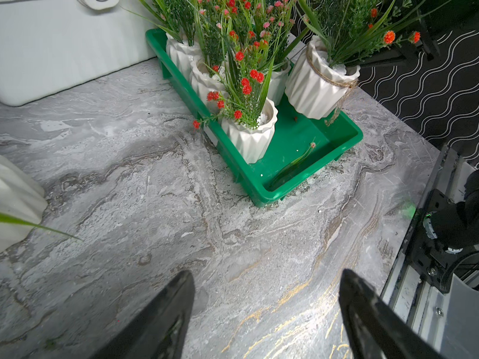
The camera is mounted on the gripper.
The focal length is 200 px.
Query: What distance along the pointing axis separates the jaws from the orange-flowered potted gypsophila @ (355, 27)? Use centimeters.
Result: 23.1 centimeters.
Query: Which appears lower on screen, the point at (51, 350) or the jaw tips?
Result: The point at (51, 350).
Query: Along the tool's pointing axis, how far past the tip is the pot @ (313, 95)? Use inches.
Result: 9.8 inches.
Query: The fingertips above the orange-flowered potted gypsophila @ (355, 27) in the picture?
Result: No.
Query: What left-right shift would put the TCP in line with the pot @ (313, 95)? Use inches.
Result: 2.6 inches to the right.
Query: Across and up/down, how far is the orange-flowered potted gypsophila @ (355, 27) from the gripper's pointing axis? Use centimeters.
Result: 10.6 centimeters to the right and 12.2 centimeters up.
